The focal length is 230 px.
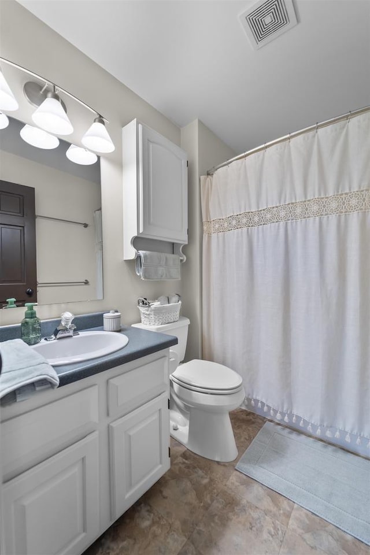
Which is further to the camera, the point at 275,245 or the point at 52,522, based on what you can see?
the point at 275,245

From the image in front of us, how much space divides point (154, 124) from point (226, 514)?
246 cm

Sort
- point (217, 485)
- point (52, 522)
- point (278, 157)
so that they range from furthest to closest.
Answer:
1. point (278, 157)
2. point (217, 485)
3. point (52, 522)

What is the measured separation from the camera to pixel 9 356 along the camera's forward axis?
0.75 m

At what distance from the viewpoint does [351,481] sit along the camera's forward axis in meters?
1.20

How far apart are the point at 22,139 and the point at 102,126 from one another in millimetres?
411

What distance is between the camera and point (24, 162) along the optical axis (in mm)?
1106

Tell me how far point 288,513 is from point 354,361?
32.4 inches

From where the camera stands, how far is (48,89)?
118cm

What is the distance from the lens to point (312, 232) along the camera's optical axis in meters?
1.42

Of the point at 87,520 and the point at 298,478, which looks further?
the point at 298,478

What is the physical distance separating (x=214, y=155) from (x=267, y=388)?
6.68 feet

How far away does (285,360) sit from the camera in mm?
1555

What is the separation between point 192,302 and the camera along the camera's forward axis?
1993 millimetres

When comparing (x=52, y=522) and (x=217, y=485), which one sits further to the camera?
(x=217, y=485)

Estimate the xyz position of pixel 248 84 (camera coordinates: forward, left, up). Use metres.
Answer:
(1.59, -0.44, 1.36)

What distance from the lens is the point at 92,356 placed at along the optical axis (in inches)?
33.4

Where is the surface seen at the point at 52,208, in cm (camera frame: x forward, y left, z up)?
(119, 70, 36)

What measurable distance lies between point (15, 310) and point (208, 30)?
180 centimetres

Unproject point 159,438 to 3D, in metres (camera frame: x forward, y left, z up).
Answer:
(1.09, 0.12, -0.78)

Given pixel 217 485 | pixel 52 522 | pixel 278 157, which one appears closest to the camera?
pixel 52 522

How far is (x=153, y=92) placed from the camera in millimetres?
1650

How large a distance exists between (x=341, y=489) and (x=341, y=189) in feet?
5.27
